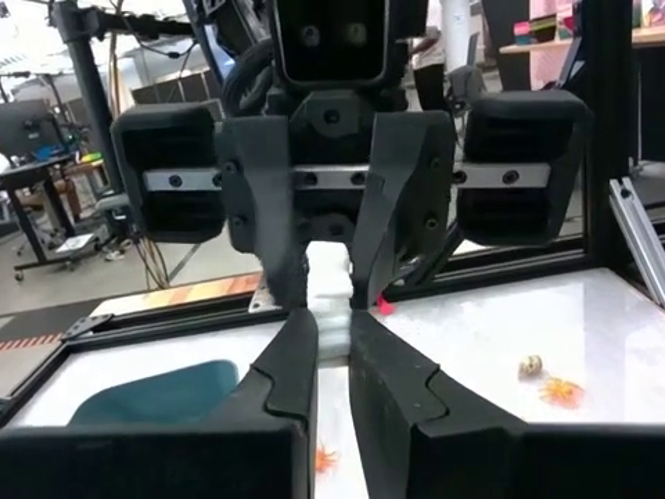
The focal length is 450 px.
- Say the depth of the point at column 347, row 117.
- Approximately 17.9 centimetres.
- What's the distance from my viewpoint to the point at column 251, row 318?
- Approximately 58.0 centimetres.
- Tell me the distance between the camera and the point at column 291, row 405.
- Approximately 6.2 centimetres.
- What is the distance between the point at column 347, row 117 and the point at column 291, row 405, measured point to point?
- Approximately 13.9 centimetres.
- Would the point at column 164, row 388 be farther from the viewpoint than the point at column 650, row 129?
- No.
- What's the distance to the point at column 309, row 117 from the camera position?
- Approximately 18.0 centimetres.
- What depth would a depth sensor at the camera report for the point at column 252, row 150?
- Approximately 16.2 centimetres.
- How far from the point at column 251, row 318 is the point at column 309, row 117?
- Approximately 43.6 centimetres.
